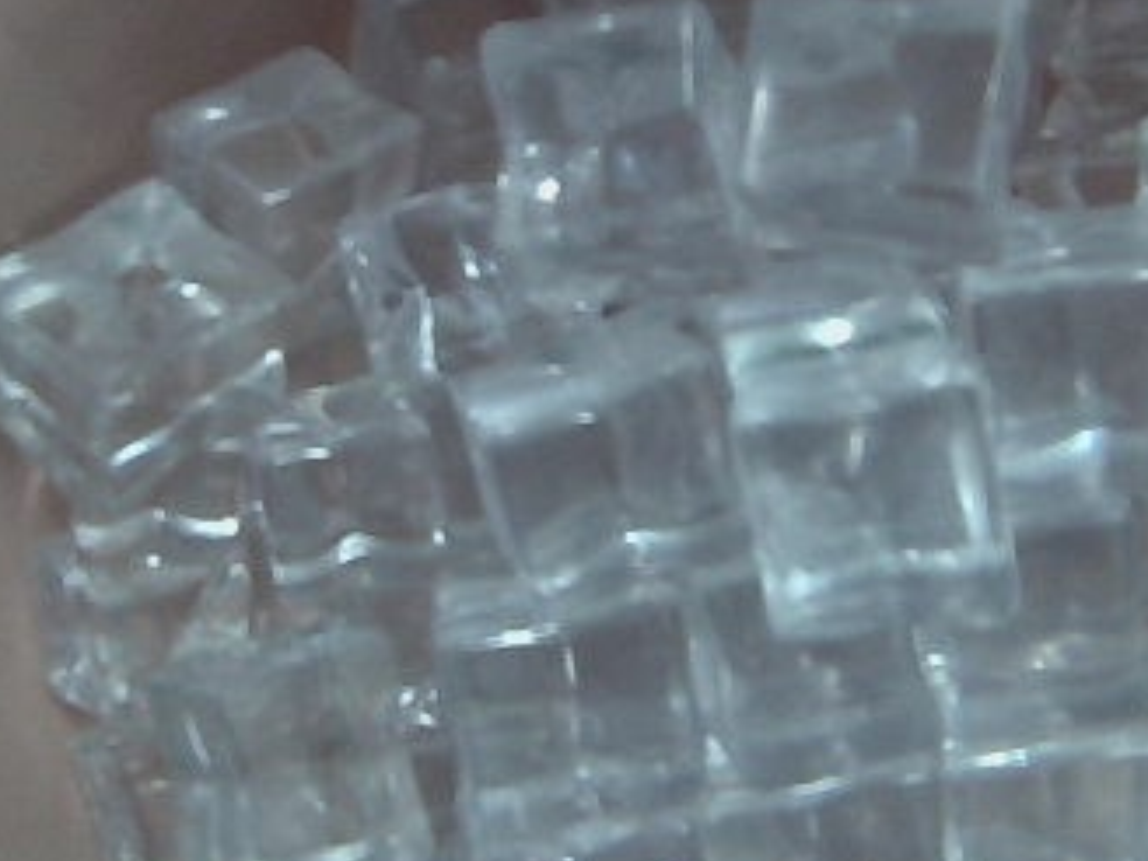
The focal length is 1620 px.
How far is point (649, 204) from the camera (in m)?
0.15
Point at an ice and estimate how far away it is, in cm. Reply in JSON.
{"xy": [288, 152], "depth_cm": 16.5}
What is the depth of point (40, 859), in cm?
17.6
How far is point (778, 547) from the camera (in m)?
0.15
